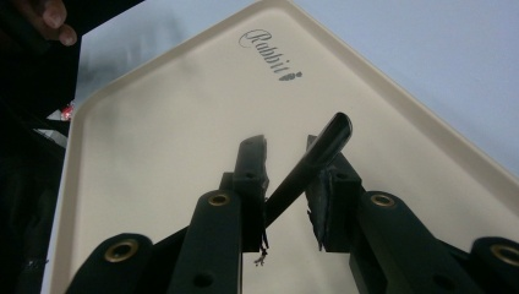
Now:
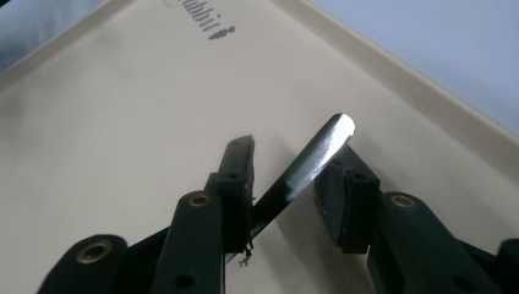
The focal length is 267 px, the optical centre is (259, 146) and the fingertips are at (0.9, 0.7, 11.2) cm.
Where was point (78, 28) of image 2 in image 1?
[166, 57]
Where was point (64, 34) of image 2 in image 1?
[154, 61]
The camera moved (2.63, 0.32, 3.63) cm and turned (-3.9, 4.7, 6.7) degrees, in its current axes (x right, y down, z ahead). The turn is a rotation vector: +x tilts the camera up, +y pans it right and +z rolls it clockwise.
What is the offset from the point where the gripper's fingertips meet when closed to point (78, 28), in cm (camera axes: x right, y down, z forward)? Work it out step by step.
Match in image 1: (166, 57)
Lens distortion: small
With the camera's turn undone = (166, 57) rotated by (3.9, -4.7, -6.7) degrees = (126, 46)
Parallax in x = 126 − 78 = 48 px
Pixels from centre = 126 − 259 = -133 px
Depth = (focal length × move right − pixels from centre × move ahead) ÷ parallax = (267 × 2.63 − (-133) × 3.63) ÷ 48 = (702.21 − (-482.79)) ÷ 48 = 1185 ÷ 48 = 24.7 cm
Right of the camera ≈ -16.9 cm
Down from the camera ≈ -11.0 cm
From the fingertips = (right, down, depth) − fingertips = (-16.9, -11.0, 24.7) − (0.9, 0.7, 11.2) = (-17.8, -11.7, 13.5) cm
Between the fingers? no
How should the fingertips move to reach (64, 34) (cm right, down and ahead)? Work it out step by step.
Match in image 1: (154, 61)
Lens distortion: small
With the camera's turn undone = (154, 61) rotated by (3.9, -4.7, -6.7) degrees = (114, 52)
Parallax in x = 114 − 64 = 50 px
Pixels from centre = 114 − 259 = -145 px
Depth = (focal length × move right − pixels from centre × move ahead) ÷ parallax = (267 × 2.63 − (-145) × 3.63) ÷ 50 = (702.21 − (-526.35)) ÷ 50 = 1228.56 ÷ 50 = 24.6 cm
Right of the camera ≈ -18.2 cm
Down from the camera ≈ -10.4 cm
From the fingertips = (right, down, depth) − fingertips = (-18.2, -10.4, 24.6) − (0.9, 0.7, 11.2) = (-19.1, -11.1, 13.4) cm
Between the fingers? no
